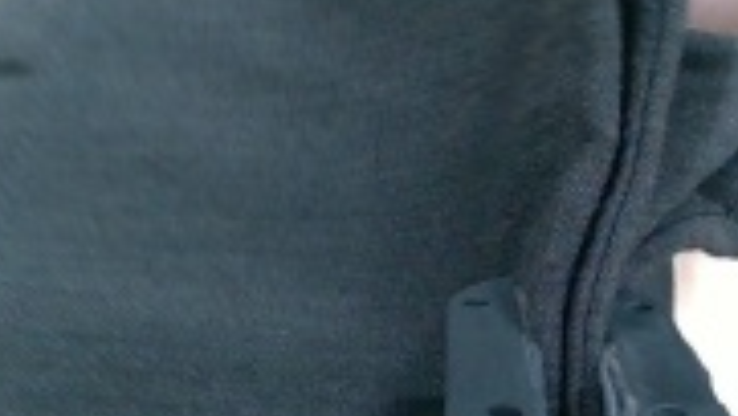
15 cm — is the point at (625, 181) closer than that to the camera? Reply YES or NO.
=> YES
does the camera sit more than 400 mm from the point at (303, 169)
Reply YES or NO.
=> NO
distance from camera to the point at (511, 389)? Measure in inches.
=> Depth: 3.3 in.
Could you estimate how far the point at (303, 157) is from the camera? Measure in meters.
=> About 0.209 m from the camera.
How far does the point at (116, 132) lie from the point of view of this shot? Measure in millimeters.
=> Its depth is about 226 mm.
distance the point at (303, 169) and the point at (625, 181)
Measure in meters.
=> roughly 0.105 m
